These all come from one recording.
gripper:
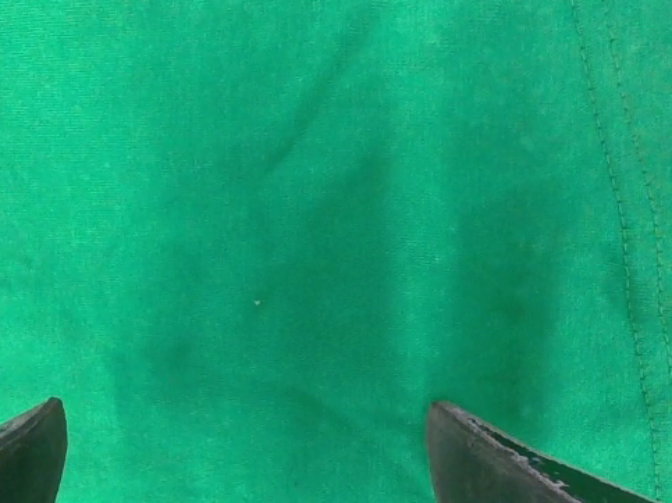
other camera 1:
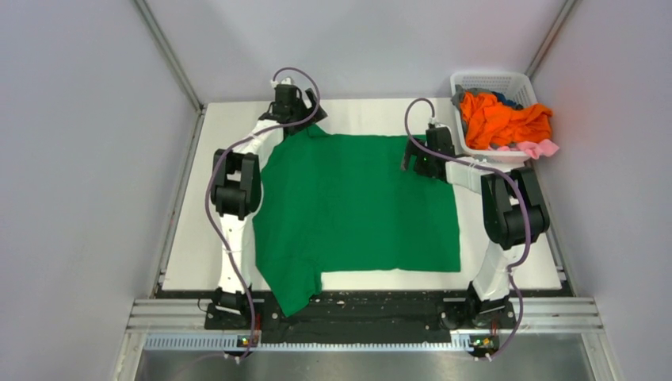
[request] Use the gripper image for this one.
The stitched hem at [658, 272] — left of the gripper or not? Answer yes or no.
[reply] no
